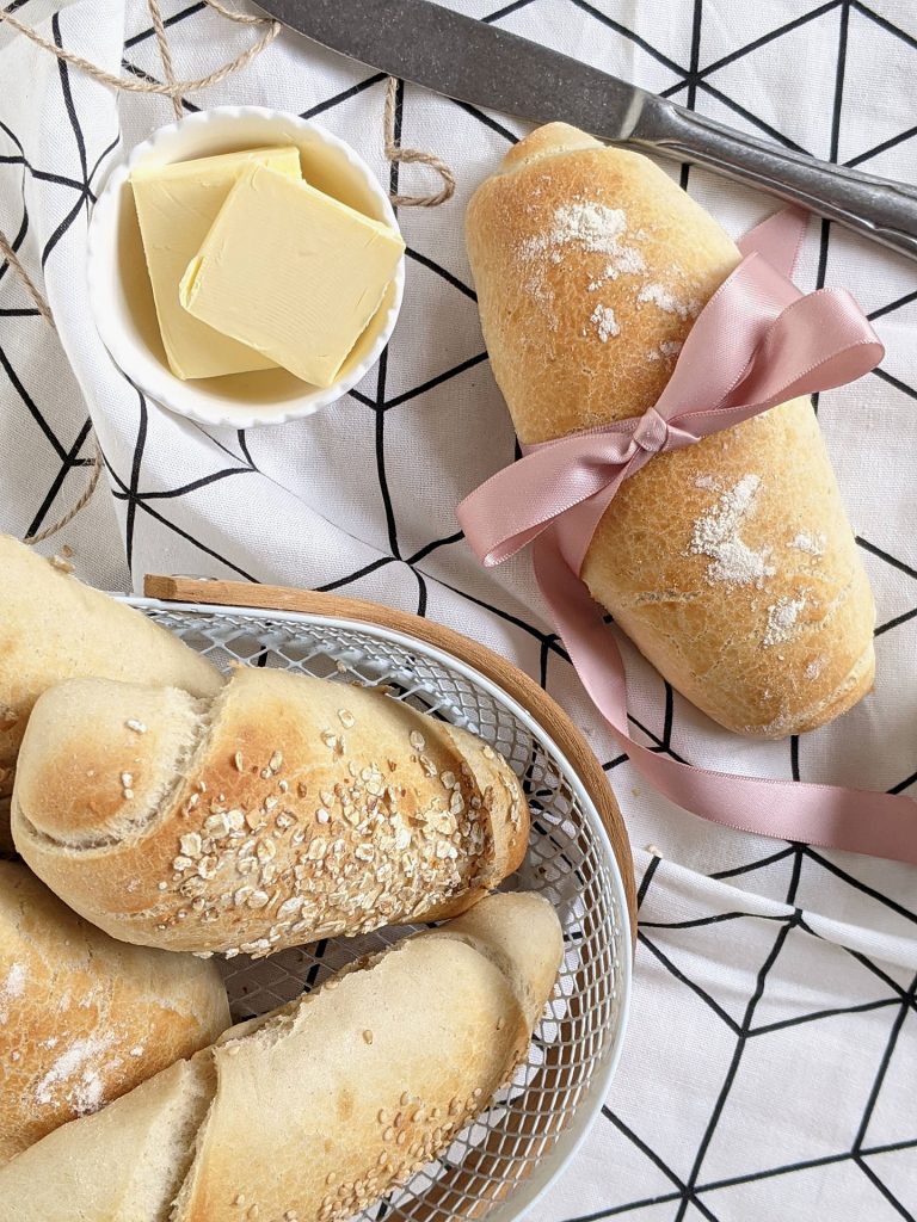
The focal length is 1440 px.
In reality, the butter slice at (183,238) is 40 millimetres wide.
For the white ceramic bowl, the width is 75 millimetres.
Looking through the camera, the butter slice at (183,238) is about 335 millimetres away.
